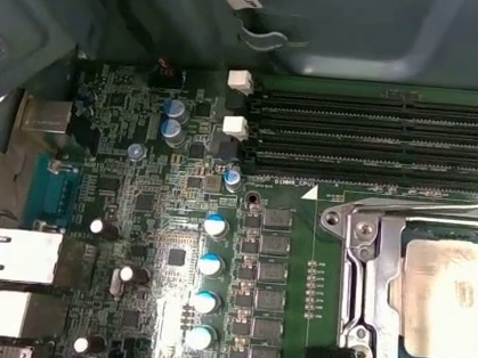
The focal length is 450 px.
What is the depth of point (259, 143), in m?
0.182
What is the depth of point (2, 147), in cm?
15.3
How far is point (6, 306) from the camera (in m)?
0.141
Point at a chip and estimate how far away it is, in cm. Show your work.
Pixel: (268, 300)
Edges: (254, 299), (284, 301)
Size in pixels = √((284 − 254)² + (301 − 299)²) = 30 px
Physical size ≈ 1.1 cm
Distance = focal length × physical size ÷ size in pixels = 450 × 1.1 ÷ 30 = 16.5 cm
